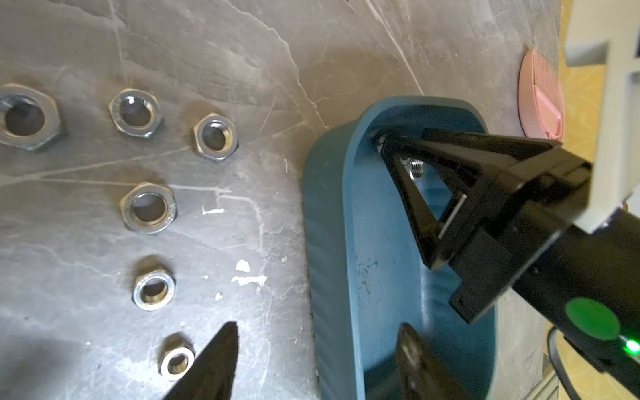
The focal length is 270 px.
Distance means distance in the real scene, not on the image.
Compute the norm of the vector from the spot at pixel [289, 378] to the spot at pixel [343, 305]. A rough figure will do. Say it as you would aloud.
nine centimetres

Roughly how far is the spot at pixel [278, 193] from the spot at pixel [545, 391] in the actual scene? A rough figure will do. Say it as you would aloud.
sixty-eight centimetres

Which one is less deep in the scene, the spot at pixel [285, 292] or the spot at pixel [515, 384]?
the spot at pixel [285, 292]

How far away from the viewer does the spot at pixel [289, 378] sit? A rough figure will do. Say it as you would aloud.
twenty centimetres

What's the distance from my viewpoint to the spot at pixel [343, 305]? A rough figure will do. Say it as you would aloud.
fifteen centimetres

